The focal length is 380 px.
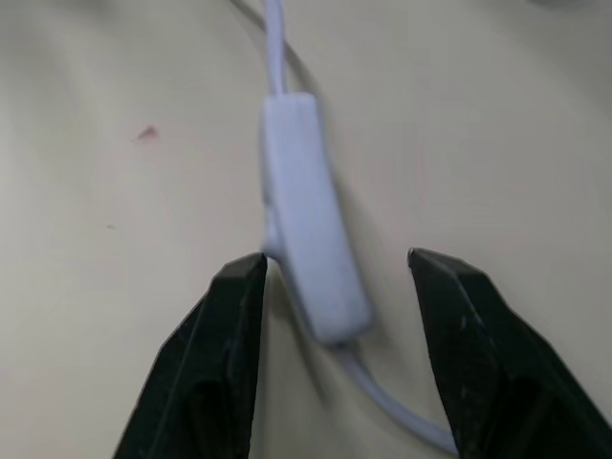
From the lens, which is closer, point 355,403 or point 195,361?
point 195,361

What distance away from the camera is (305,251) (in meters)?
0.086

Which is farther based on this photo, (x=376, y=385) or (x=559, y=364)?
(x=376, y=385)

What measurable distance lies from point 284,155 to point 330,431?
0.221ft

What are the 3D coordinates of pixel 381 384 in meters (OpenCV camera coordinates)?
(0.020, 0.038, 0.093)

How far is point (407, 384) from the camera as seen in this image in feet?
0.303

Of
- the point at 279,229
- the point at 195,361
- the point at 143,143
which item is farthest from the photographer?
the point at 143,143

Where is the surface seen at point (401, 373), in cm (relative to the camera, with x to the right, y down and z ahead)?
(2.5, 3.6, 9.3)

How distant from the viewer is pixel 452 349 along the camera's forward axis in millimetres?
76

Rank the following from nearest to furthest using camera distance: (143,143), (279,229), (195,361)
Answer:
(195,361) → (279,229) → (143,143)

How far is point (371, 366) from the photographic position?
94 mm

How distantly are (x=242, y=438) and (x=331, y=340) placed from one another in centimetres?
2.7

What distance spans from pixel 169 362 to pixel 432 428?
0.204 feet

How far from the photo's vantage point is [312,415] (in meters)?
0.092

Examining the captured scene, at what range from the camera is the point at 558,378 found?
0.061m

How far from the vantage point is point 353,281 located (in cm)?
8.7

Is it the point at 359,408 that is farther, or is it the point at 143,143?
the point at 143,143

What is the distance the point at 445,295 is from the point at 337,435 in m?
0.043

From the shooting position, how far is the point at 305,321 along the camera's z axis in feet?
0.283

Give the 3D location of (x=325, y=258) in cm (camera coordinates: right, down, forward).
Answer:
(0.6, 0.7, 8.6)

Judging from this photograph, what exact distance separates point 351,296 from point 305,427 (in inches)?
1.37

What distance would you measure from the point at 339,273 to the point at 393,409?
0.036 m

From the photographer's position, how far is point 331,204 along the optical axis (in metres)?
0.090
